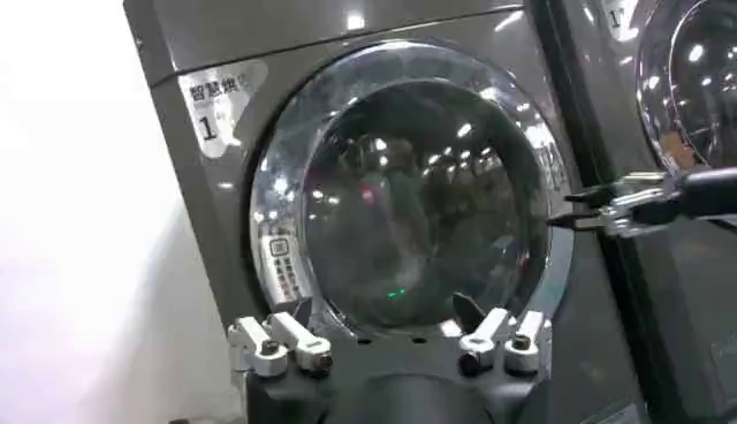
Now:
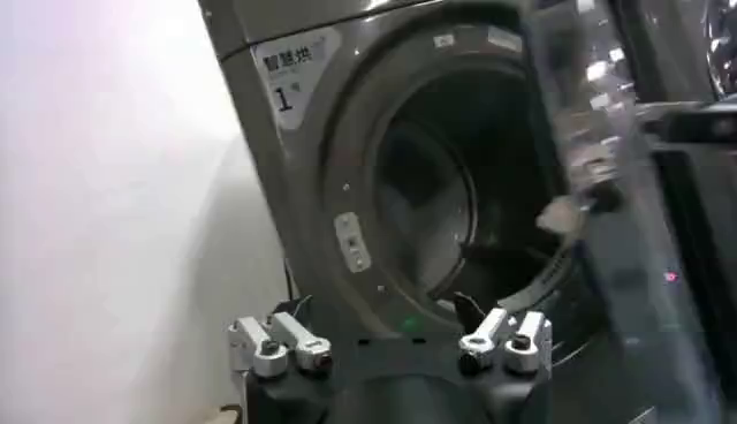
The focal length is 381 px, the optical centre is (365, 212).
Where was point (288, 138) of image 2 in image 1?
[213, 166]
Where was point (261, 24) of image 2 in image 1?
[189, 55]
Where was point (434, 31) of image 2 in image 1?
[358, 63]
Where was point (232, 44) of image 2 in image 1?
[161, 72]
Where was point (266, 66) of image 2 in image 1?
[192, 96]
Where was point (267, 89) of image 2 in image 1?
[192, 117]
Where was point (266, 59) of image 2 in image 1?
[192, 89]
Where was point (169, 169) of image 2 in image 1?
[134, 179]
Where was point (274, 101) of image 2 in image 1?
[199, 130]
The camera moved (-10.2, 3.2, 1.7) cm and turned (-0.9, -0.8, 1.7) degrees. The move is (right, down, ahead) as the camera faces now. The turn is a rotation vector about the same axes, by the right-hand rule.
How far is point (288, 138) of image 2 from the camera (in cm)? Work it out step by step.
In image 1: (213, 166)
Lens distortion: small
Corrected for the turn = (213, 166) rotated by (0.9, 0.8, -1.7) degrees = (217, 165)
Disparity in x = 217 - 288 = -71 px
Pixels from centre = 217 - 365 = -148 px
Depth = (focal length · move right - pixels from centre · move ahead) / disparity = (381 · (-10.2) - (-148) · 1.7) / (-71) = (-3886.2 - (-251.6)) / (-71) = -3634.6 / (-71) = 51.2 cm
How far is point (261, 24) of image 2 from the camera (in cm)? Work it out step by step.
In image 1: (189, 55)
Lens distortion: small
Corrected for the turn = (189, 55) rotated by (0.9, 0.8, -1.7) degrees = (190, 54)
Disparity in x = 190 - 261 = -71 px
Pixels from centre = 190 - 365 = -175 px
Depth = (focal length · move right - pixels from centre · move ahead) / disparity = (381 · (-10.2) - (-175) · 1.7) / (-71) = (-3886.2 - (-297.5)) / (-71) = -3588.7 / (-71) = 50.5 cm
